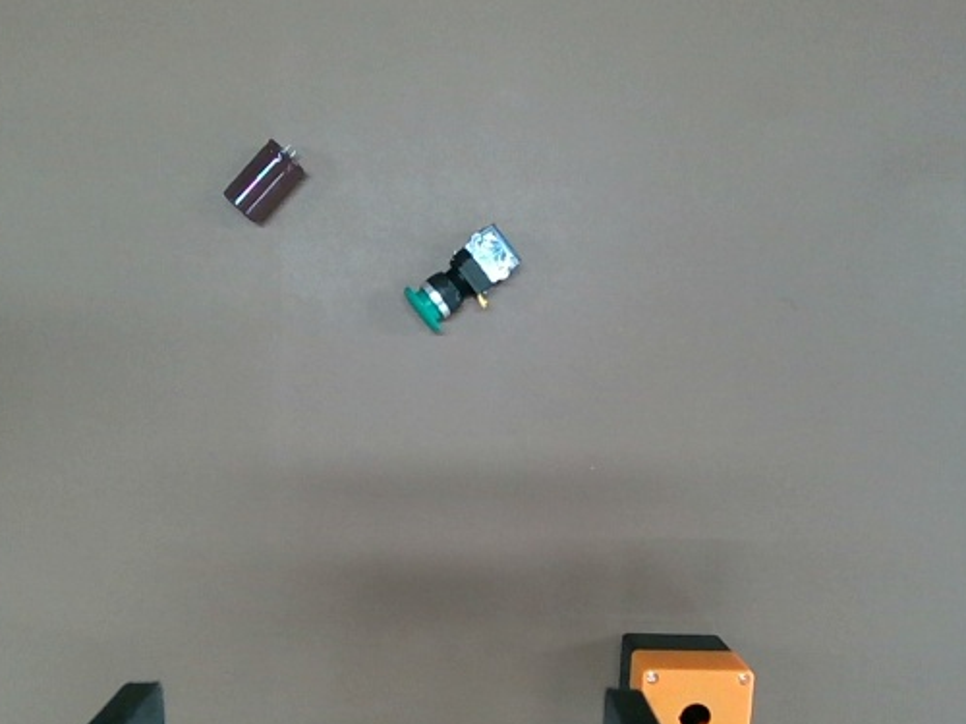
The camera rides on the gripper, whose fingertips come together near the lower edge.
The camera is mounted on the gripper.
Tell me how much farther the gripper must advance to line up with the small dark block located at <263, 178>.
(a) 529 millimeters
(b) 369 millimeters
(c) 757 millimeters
(b) 369 millimeters
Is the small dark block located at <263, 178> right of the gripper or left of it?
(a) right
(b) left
(b) left
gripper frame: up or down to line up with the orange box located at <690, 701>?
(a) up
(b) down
(b) down
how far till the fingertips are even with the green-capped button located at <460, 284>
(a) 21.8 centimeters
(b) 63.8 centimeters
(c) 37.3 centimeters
(c) 37.3 centimeters
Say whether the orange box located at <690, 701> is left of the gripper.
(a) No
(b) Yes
(a) No
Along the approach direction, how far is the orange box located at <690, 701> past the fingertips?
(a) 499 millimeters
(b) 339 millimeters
(b) 339 millimeters
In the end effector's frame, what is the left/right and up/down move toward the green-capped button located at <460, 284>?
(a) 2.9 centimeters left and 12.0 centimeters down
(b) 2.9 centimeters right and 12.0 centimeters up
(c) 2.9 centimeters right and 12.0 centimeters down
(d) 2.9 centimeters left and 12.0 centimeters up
(b) 2.9 centimeters right and 12.0 centimeters up
